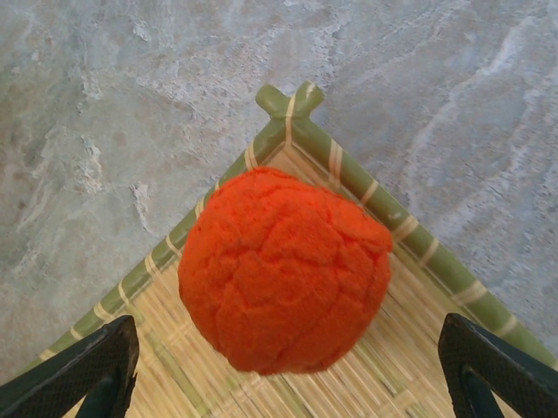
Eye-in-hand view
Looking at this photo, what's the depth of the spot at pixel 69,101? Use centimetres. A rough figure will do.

19 cm

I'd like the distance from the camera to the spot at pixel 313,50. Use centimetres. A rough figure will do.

15 cm

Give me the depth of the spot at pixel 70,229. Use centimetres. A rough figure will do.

18 cm

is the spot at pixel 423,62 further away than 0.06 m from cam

Yes

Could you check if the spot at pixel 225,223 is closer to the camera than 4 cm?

No

